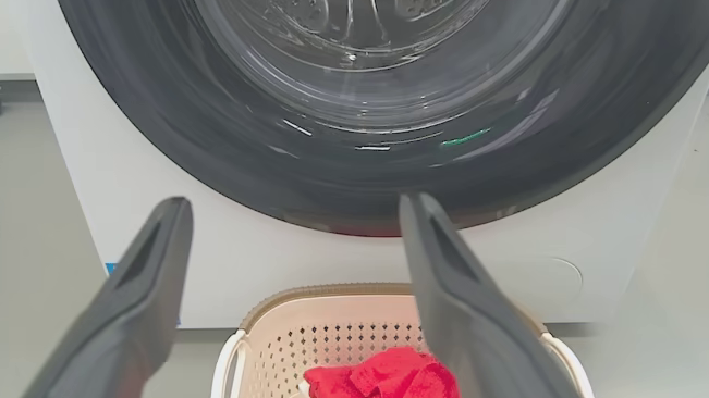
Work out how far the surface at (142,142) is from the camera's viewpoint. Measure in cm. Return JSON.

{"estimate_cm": 42.9}

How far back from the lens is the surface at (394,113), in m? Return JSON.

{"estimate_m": 0.409}

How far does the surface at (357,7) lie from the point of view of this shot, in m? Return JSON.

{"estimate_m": 0.398}

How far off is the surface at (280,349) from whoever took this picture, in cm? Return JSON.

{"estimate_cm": 48.3}

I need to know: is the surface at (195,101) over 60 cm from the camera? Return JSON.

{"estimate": false}

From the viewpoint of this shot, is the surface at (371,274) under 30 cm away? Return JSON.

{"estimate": false}

